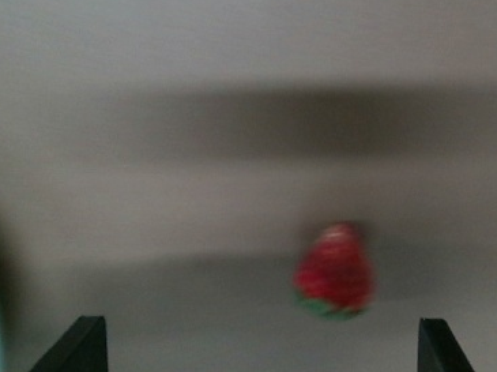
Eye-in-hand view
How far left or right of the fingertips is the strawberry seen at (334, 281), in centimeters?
Right: 2.5 cm.

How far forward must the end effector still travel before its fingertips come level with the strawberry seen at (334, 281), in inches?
1.6 in.

